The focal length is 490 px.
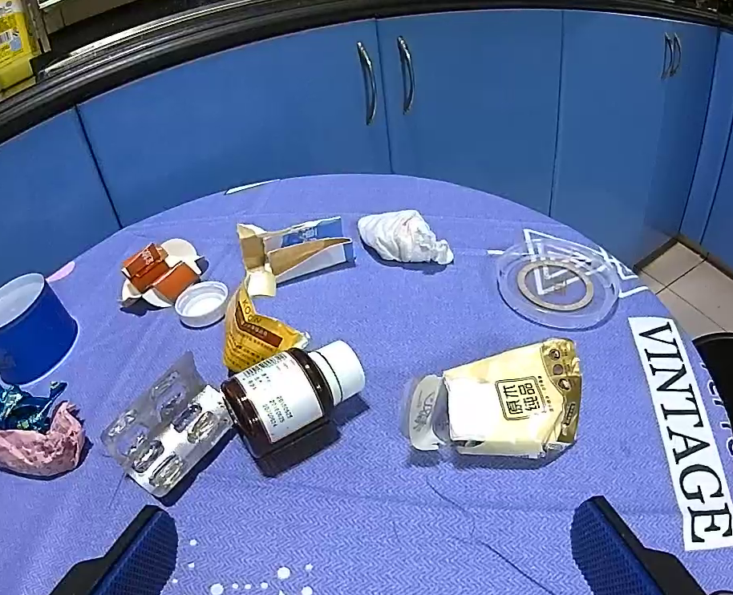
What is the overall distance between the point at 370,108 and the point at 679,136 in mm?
939

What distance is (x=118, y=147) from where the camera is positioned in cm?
48.7

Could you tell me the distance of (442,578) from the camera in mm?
185

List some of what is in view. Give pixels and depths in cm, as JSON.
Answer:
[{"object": "black countertop", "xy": [245, 8], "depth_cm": 50.3}, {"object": "round table", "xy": [454, 590], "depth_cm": 17.9}]

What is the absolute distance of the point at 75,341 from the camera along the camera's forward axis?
33.8cm

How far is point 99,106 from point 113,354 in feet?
0.992

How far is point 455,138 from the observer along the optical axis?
2.378ft

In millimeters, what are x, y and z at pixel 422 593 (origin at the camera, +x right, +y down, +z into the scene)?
(24, 124, 180)

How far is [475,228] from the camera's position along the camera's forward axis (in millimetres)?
401

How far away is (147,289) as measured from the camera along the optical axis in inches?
14.14

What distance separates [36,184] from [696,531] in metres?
0.640

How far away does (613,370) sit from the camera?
0.267m

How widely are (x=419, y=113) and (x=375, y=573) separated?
24.35 inches

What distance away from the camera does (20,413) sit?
0.827ft

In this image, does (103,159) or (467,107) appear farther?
(467,107)

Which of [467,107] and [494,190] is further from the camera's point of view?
[494,190]

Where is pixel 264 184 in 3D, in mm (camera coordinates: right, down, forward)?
(-108, -122, 509)

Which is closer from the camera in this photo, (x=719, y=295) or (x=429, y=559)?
(x=429, y=559)
